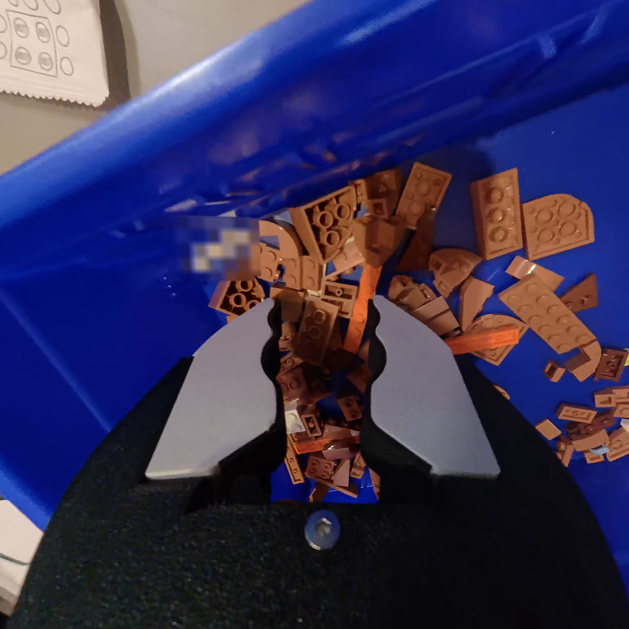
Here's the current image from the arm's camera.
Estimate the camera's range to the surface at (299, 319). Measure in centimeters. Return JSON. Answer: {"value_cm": 15.1}
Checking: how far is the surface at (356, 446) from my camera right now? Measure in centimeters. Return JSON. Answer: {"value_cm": 18.3}
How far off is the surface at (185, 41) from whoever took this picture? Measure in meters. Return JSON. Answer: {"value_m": 0.123}
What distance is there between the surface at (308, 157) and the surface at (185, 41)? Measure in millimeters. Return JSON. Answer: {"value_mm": 100}
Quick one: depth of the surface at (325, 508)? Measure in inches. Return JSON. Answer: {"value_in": 2.0}
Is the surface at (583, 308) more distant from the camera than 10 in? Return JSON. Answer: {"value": false}
